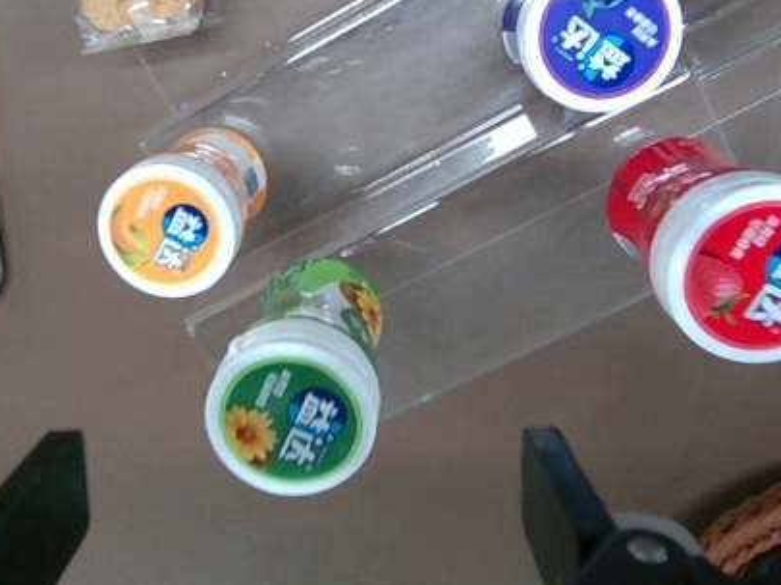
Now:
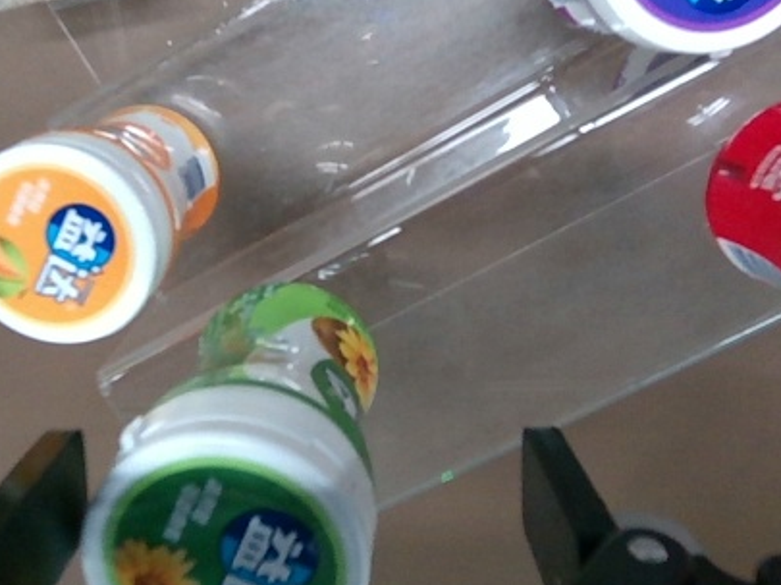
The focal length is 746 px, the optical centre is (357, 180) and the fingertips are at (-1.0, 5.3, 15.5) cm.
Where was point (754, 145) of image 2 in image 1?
[633, 171]
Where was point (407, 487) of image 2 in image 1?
[401, 404]
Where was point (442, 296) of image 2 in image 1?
[427, 270]
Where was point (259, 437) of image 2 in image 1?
[312, 346]
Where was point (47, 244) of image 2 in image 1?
[162, 230]
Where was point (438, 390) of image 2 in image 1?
[424, 335]
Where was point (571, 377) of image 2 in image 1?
[516, 327]
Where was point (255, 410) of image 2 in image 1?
[309, 331]
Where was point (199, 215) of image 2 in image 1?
[255, 209]
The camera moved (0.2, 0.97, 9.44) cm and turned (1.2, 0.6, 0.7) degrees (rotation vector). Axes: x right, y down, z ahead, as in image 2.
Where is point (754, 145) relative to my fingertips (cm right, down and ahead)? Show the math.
Match in image 1: (633, 171)
Lens distortion: small
Without the rotation = (633, 171) rotated by (-1.2, -0.6, -0.7) degrees = (624, 183)
Parallax in x = 624 - 754 = -130 px
Pixels from centre = 624 - 357 = 267 px
Depth = (focal length * move right - pixels from centre * move ahead) / parallax = (746 * 0.2 - 267 * 9.44) / (-130) = (149.2 - 2520.48) / (-130) = -2371.28 / (-130) = 18.2 cm
Right of the camera = (x - centre x) * depth / focal length = (754 - 357) * 18.2 / 746 = 9.7 cm
Down from the camera = (y - centre y) * depth / focal length = (145 - 180) * 18.2 / 746 = -0.9 cm
Offset = (right, down, depth) - fingertips = (9.7, -0.9, 18.2) - (-1.0, 5.3, 15.5) = (10.7, -6.2, 2.7) cm
Would closing now pinch that exact spot? no
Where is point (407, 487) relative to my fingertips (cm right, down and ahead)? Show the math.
Match in image 1: (401, 404)
Lens distortion: small
Without the rotation = (401, 404) rotated by (-1.2, -0.6, -0.7) degrees = (396, 420)
Parallax in y = 420 - 487 = -67 px
Pixels from centre = 420 - 180 = 240 px
Depth = (focal length * move down - pixels from centre * move ahead) / parallax = (746 * 0.97 - 240 * 9.44) / (-67) = (723.62 - 2265.6) / (-67) = -1541.98 / (-67) = 23.0 cm
Right of the camera = (x - centre x) * depth / focal length = (407 - 357) * 23.0 / 746 = 1.5 cm
Down from the camera = (y - centre y) * depth / focal length = (487 - 180) * 23.0 / 746 = 9.5 cm
Offset = (right, down, depth) - fingertips = (1.5, 9.5, 23.0) - (-1.0, 5.3, 15.5) = (2.5, 4.2, 7.5) cm
Would closing now pinch that exact spot? no
